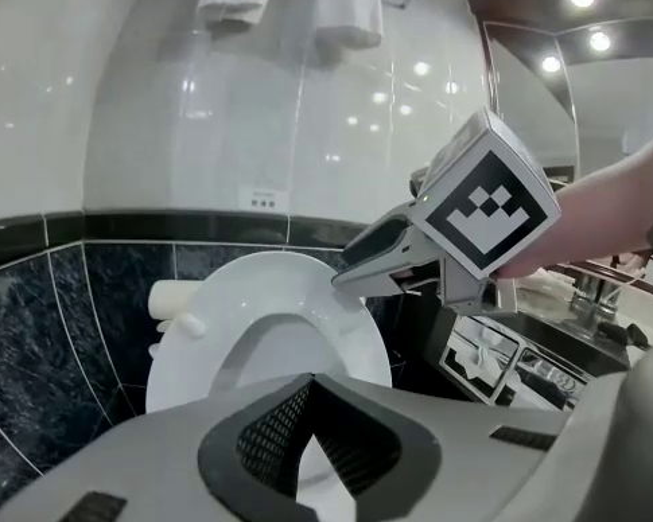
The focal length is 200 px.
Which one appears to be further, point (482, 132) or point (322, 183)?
point (322, 183)

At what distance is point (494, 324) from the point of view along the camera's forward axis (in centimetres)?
33.2

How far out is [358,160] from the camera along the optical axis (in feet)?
1.47

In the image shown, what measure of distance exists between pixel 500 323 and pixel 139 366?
0.84m

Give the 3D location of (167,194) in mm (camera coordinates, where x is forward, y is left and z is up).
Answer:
(327, 311, 136)

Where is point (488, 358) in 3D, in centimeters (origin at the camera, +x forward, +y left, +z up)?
(33.0, -33.1, -19.3)

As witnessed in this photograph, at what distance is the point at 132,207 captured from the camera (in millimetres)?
304

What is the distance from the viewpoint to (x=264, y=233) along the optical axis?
16.26 inches

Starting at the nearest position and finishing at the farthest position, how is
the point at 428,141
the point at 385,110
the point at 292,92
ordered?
the point at 292,92, the point at 385,110, the point at 428,141

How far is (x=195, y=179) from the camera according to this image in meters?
0.34

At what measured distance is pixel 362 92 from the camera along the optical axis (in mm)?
410

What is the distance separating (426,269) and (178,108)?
0.50m

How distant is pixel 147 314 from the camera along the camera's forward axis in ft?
1.17

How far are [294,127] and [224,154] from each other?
0.505 ft

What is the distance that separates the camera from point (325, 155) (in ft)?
1.38

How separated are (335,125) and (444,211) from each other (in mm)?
414

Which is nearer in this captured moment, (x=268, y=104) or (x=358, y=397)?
(x=358, y=397)

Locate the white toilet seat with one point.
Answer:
(337, 308)
